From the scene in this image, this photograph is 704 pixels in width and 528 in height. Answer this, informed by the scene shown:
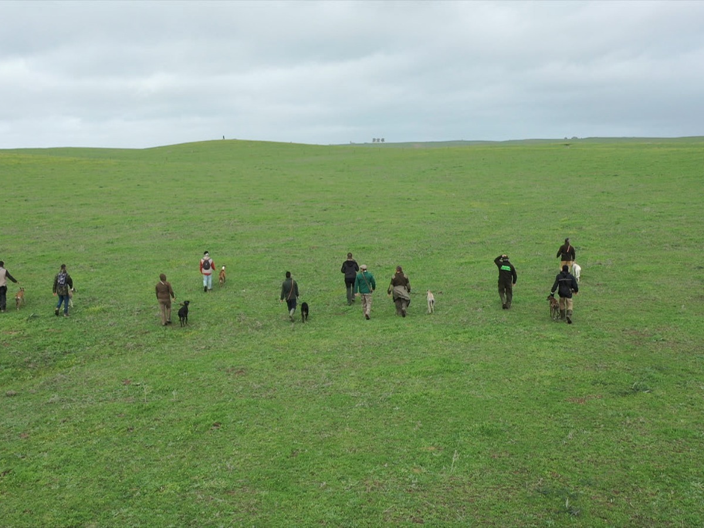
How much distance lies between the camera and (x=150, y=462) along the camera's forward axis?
12501mm

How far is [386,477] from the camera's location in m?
11.8

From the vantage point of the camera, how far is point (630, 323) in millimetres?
21172

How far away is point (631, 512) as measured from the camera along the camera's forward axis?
10.7 meters

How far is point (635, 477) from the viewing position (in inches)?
462

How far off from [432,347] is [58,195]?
147 feet

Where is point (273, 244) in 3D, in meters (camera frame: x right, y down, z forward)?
(-5.06, -1.27, 36.45)

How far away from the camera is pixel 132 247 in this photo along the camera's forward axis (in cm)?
3550

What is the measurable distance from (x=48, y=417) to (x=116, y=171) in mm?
56693

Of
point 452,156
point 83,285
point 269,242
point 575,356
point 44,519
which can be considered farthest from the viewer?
point 452,156

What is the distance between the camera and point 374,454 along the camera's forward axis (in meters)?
12.6

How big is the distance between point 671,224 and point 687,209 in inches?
205

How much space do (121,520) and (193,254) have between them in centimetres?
2466

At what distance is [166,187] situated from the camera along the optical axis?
2219 inches

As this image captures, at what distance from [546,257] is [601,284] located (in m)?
5.29

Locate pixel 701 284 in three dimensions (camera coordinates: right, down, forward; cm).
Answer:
(1556, 90, 2615)

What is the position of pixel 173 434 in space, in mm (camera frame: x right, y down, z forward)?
(-4364, 4175, 13729)

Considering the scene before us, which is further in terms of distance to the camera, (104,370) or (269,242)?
(269,242)

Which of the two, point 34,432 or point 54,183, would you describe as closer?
point 34,432

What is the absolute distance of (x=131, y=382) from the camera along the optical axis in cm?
1703

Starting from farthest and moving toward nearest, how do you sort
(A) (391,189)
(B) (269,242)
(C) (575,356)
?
(A) (391,189) > (B) (269,242) > (C) (575,356)

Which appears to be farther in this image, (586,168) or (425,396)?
(586,168)

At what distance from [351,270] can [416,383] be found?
926 centimetres
